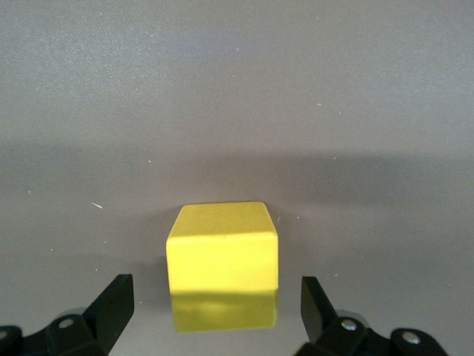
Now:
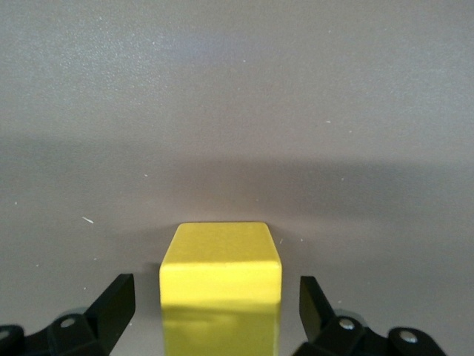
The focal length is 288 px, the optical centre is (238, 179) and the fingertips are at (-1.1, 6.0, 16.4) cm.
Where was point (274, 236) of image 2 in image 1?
[271, 214]
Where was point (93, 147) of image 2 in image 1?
[99, 136]
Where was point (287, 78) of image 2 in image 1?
[279, 64]
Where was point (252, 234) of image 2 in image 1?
[250, 211]
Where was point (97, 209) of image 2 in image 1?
[105, 195]
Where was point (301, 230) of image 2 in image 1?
[297, 209]
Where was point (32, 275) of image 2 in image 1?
[47, 260]
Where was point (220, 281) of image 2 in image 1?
[222, 251]
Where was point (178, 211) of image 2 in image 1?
[181, 193]
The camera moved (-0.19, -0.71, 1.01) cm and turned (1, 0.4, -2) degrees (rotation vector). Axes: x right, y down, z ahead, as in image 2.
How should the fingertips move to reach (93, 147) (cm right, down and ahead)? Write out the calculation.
In image 1: (99, 136)
Lens distortion: small
Corrected for the turn = (99, 136) rotated by (-1, -0.4, 2) degrees = (98, 136)
Parallax in y = 136 - 147 = -11 px
Pixels from centre = 136 - 179 = -43 px
Depth = (focal length · move down - pixels from centre · move ahead) / parallax = (288 · (-0.71) - (-43) · 1.01) / (-11) = (-204.48 - (-43.43)) / (-11) = -161.05 / (-11) = 14.6 cm
Right of the camera = (x - centre x) · depth / focal length = (93 - 238) · 14.6 / 288 = -7.4 cm
Down from the camera = (y - centre y) · depth / focal length = (147 - 179) · 14.6 / 288 = -1.6 cm
Offset = (right, down, depth) - fingertips = (-7.4, -1.6, 14.6) - (-1.1, 6.0, 16.4) = (-6.3, -7.6, -1.8) cm
Between the fingers? no
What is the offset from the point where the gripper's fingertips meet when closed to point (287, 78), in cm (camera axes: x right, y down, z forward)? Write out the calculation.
In image 1: (279, 64)
Lens distortion: small
Corrected for the turn = (279, 64) rotated by (-1, -0.4, 2) degrees = (281, 71)
Parallax in y = 71 - 78 = -7 px, too small to triangulate
Depth by eye ≈ 14.6 cm
Right of the camera = (x - centre x) · depth / focal length = (287 - 238) · 14.6 / 288 = 2.5 cm
Down from the camera = (y - centre y) · depth / focal length = (78 - 179) · 14.6 / 288 = -5.1 cm
Offset = (right, down, depth) - fingertips = (2.5, -5.1, 14.6) - (-1.1, 6.0, 16.4) = (3.6, -11.1, -1.8) cm
Between the fingers? no
